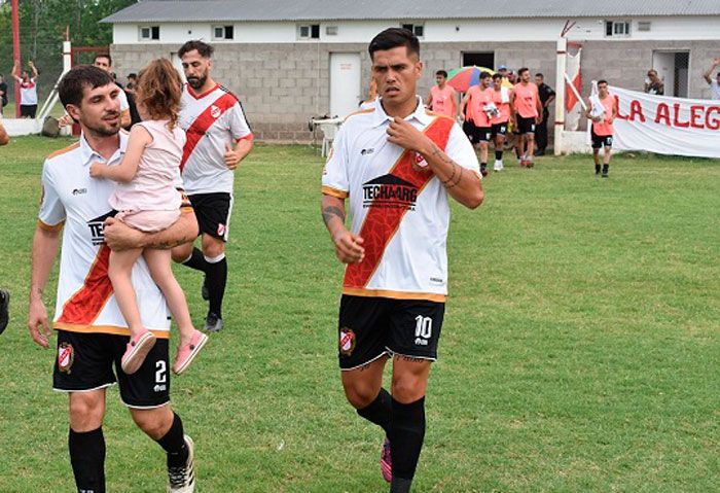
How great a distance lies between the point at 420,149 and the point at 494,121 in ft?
61.4

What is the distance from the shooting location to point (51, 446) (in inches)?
248

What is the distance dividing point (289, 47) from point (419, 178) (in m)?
28.7

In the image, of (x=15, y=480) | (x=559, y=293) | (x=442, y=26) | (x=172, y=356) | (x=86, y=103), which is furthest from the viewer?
(x=442, y=26)

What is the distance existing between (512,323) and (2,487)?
4.75 m

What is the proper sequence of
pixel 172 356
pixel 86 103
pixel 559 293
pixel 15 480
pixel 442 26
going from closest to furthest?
1. pixel 86 103
2. pixel 15 480
3. pixel 172 356
4. pixel 559 293
5. pixel 442 26

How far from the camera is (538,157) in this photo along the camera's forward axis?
27.0 m

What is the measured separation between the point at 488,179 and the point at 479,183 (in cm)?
1658

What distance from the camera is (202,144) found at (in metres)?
9.22

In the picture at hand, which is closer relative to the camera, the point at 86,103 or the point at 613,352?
the point at 86,103

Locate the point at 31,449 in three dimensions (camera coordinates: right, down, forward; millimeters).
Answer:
(-1737, 1071, 6242)

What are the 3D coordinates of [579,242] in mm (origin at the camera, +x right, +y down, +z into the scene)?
(2547, -48, 13695)

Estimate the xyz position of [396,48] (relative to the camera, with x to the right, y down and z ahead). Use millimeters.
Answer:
(163, -882, 5273)

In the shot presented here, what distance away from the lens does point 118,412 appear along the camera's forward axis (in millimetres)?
6984

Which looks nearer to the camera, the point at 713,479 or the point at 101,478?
the point at 101,478

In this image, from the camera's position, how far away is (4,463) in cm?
600

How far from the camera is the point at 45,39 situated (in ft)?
168

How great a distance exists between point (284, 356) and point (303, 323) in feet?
3.49

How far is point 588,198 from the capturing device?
59.7 feet

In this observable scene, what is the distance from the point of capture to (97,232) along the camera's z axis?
4.97 metres

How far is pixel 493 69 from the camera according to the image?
31406 millimetres

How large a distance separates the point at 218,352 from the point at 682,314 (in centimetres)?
394

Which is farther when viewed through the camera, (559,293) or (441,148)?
(559,293)
